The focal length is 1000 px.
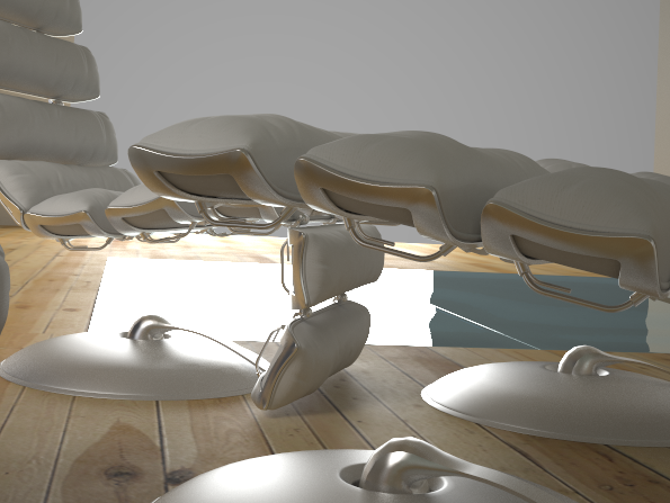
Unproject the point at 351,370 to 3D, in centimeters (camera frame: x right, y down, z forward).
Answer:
(3, 24, 209)

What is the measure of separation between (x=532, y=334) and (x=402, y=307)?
1.88 ft

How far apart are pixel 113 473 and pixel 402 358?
1.10 metres

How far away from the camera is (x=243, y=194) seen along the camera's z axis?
899 millimetres

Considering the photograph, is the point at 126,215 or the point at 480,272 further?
the point at 480,272

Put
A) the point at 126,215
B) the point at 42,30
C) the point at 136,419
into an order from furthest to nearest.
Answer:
1. the point at 42,30
2. the point at 126,215
3. the point at 136,419

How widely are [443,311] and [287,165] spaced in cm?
240

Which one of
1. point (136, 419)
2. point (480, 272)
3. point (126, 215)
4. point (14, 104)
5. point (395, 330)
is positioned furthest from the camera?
point (480, 272)

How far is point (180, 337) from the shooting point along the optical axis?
1.96 m

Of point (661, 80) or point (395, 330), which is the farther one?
point (661, 80)

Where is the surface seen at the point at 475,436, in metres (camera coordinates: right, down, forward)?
(0.21, 0.28, 1.59)

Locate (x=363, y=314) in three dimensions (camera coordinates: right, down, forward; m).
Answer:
(0.06, 0.13, 2.06)

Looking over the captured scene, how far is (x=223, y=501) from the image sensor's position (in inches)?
40.5

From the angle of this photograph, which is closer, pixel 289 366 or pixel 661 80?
pixel 289 366

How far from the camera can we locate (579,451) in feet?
5.04

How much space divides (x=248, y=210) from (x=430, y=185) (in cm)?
88

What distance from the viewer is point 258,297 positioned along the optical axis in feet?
10.9

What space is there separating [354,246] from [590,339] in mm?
1239

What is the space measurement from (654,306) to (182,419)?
8.67 ft

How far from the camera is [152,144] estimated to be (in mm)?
871

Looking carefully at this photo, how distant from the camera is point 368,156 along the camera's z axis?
2.61 feet

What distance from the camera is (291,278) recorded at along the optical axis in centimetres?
410

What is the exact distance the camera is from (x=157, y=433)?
1471mm
